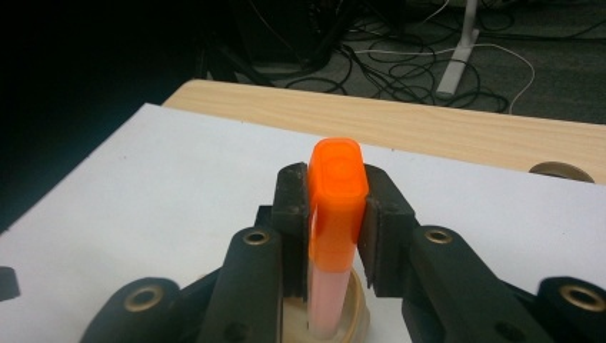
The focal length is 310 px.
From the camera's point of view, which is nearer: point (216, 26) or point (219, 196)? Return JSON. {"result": "point (219, 196)"}
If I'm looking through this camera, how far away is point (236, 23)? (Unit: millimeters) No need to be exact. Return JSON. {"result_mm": 1384}
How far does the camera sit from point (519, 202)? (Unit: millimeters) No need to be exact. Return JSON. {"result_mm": 251}
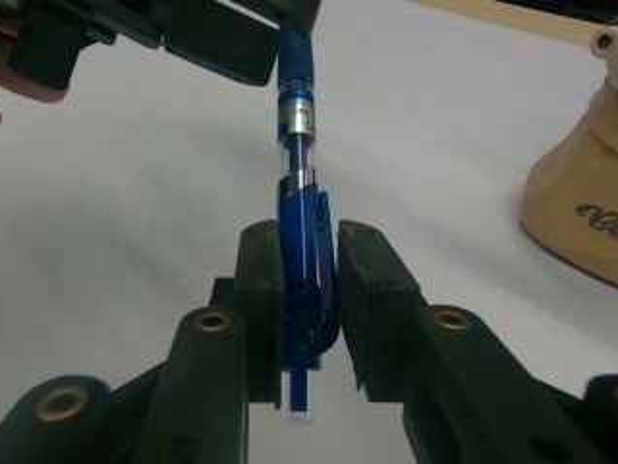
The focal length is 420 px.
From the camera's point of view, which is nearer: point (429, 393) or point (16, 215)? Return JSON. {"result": "point (429, 393)"}
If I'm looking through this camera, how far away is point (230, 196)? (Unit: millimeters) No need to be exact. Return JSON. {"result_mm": 231}
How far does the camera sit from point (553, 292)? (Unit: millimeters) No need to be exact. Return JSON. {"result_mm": 194}
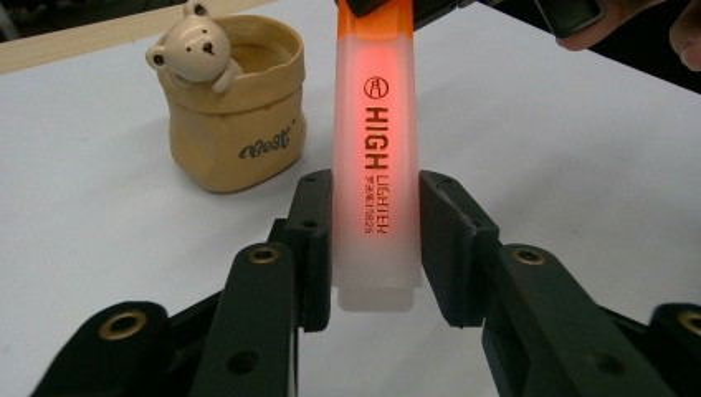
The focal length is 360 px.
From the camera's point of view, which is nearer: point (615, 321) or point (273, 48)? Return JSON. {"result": "point (615, 321)"}
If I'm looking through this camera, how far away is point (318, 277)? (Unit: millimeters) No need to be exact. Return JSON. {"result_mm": 77}
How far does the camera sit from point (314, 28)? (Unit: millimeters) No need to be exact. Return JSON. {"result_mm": 373}
